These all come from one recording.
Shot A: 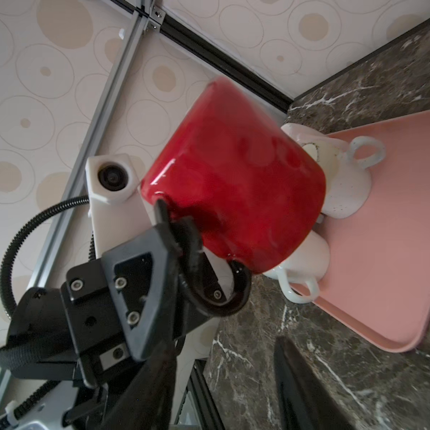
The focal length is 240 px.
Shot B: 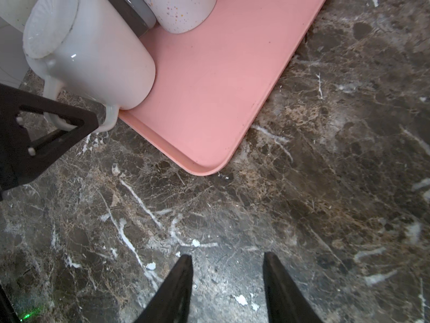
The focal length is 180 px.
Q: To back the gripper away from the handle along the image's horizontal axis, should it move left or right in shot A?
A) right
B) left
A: B
